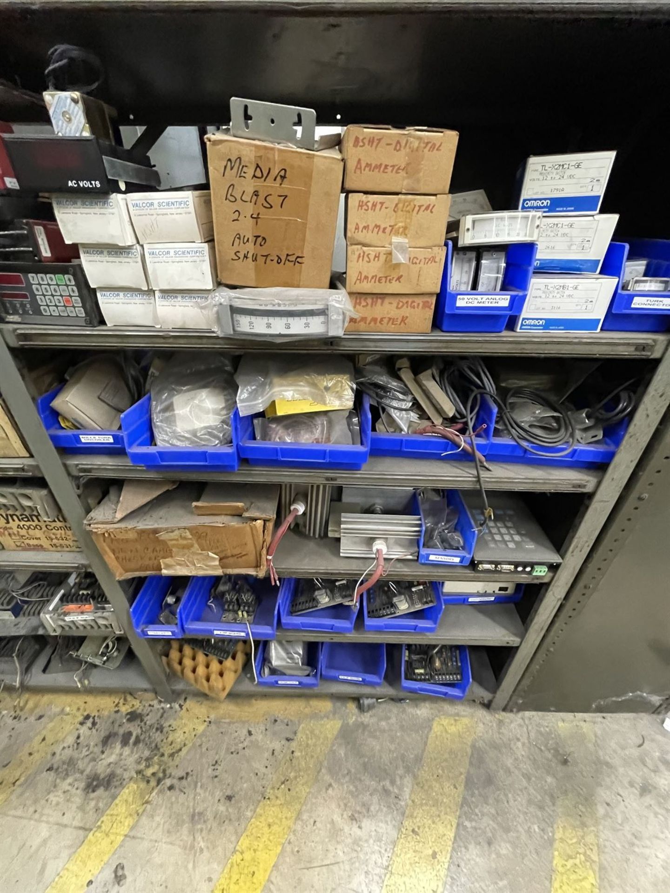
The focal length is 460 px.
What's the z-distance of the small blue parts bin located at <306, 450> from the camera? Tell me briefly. The camera is 66.5 cm from the small blue parts bin located at <306, 450>.
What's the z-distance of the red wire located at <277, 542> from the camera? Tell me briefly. The camera is 79.6 cm from the red wire located at <277, 542>.
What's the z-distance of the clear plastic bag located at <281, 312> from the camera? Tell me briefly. The camera is 55.7 cm from the clear plastic bag located at <281, 312>.
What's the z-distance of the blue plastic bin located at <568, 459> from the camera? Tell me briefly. The camera is 70.2 cm from the blue plastic bin located at <568, 459>.
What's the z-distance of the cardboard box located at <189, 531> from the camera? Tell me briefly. The camera is 73.6 cm from the cardboard box located at <189, 531>.
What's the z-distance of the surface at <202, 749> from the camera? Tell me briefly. The camera is 97.1 cm from the surface at <202, 749>.
